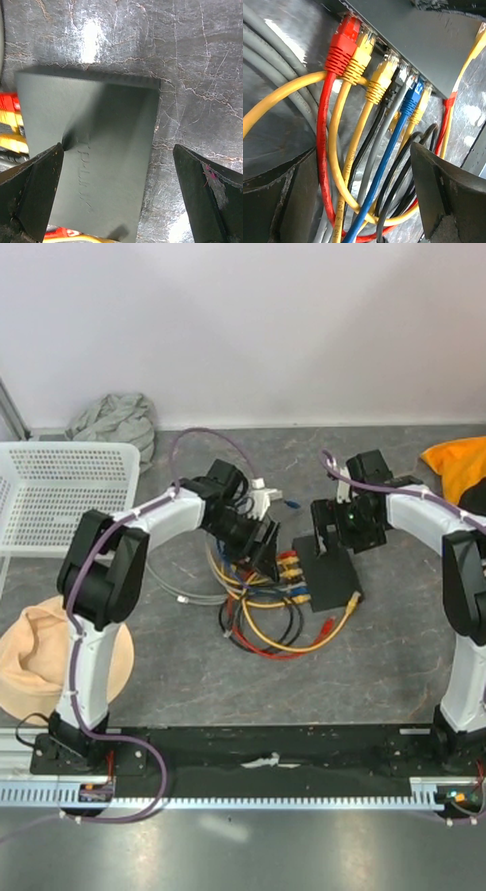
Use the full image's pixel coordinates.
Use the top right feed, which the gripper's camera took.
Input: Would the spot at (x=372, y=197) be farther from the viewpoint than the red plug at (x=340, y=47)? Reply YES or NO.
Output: YES
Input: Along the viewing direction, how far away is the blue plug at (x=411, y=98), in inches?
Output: 6.8 inches from the camera.
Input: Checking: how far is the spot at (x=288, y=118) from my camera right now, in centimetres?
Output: 13.0 centimetres.
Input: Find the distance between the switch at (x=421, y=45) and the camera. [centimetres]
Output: Around 14.9 centimetres.
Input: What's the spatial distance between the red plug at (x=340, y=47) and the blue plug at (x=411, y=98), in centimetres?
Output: Somewhere around 8.3 centimetres.
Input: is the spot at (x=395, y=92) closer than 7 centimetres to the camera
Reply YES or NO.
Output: NO
